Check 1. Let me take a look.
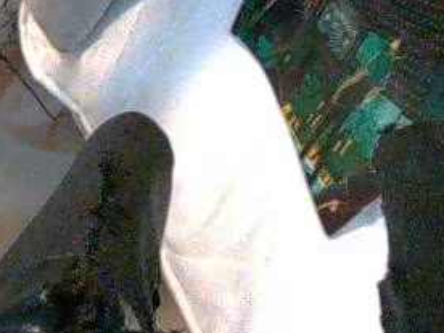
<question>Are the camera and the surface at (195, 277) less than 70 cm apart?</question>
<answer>yes</answer>
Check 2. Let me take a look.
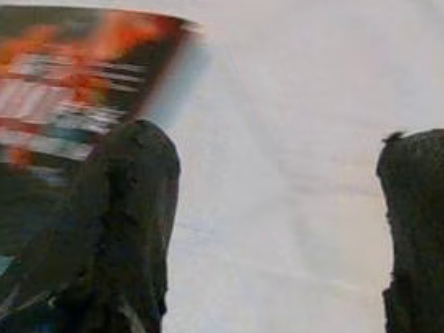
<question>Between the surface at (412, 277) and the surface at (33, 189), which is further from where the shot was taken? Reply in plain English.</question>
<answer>the surface at (33, 189)</answer>
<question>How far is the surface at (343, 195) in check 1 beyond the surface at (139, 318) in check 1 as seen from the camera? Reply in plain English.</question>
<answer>20.9 cm farther.</answer>
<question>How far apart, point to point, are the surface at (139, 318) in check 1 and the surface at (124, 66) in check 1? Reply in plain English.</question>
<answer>That's roughly 36.4 cm.</answer>
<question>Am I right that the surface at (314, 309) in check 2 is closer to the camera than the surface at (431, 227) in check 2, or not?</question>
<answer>no</answer>
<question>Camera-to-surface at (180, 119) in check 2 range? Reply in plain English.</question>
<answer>It's 30.0 cm away.</answer>
